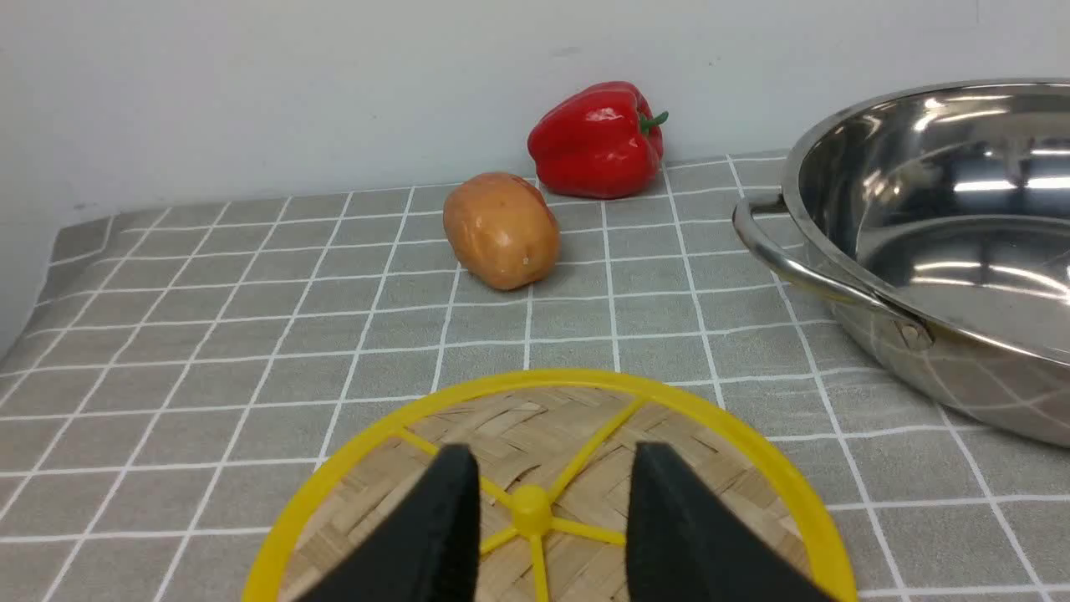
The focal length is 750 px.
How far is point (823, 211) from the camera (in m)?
0.408
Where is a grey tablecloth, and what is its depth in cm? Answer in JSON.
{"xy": [209, 334], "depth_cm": 44.3}
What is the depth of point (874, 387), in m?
0.349
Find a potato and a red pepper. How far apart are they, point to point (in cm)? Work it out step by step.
Potato: pixel (501, 229), depth ~ 41.7 cm
Red pepper: pixel (598, 140), depth ~ 49.2 cm
Gap in the image plane ~ 8.9 cm
Depth gap = 49.2 - 41.7 = 7.5 cm
Distance = sqrt(gap in the image plane**2 + depth gap**2) = sqrt(8.9**2 + 7.5**2) = 11.6 cm
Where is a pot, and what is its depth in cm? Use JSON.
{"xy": [945, 252], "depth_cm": 42.6}
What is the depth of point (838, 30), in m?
0.498
